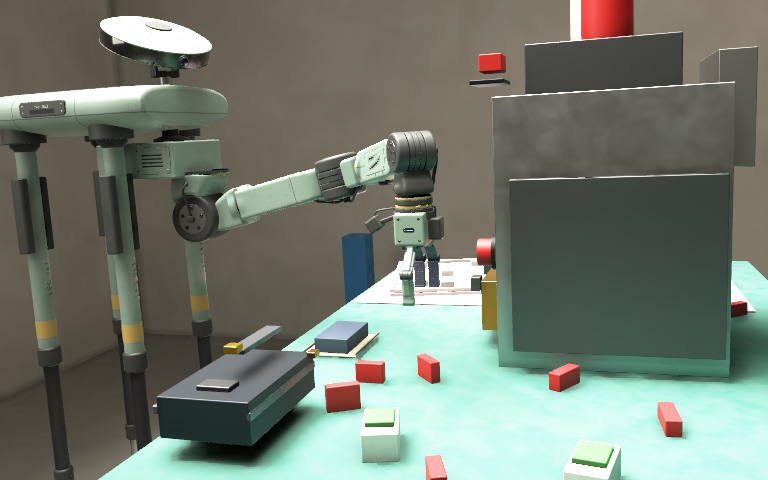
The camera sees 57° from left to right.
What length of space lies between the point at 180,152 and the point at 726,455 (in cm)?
119.5

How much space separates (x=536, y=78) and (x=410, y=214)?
347 millimetres

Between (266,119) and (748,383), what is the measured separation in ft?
10.675

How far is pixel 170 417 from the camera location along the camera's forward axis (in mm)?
968

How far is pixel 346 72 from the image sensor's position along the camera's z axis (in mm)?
3836

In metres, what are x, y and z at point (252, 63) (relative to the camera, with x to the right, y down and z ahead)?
(-0.734, -0.986, 3.986)

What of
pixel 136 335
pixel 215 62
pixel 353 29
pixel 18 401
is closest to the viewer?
pixel 136 335

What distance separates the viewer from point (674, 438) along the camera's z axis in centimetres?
96.6

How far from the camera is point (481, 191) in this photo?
3.723m

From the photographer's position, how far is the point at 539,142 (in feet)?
3.962

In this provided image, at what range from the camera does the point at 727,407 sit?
1.060 m

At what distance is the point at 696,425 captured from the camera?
100.4cm

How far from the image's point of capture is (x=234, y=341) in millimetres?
4206

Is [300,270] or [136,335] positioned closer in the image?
[136,335]

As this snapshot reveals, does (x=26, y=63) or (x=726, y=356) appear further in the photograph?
(x=26, y=63)

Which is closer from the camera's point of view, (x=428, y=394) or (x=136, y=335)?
(x=428, y=394)

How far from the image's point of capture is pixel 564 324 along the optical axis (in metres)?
1.213

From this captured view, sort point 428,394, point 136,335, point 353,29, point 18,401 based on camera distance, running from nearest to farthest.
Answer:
point 428,394, point 136,335, point 18,401, point 353,29

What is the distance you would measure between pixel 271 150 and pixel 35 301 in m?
2.483

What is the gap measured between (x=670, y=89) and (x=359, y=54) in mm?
2828

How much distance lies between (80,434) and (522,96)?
2524mm

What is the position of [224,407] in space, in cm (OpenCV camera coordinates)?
(-21.0, 22.1, 94.0)

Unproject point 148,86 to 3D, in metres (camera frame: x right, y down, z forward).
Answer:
(-0.494, -0.322, 1.496)
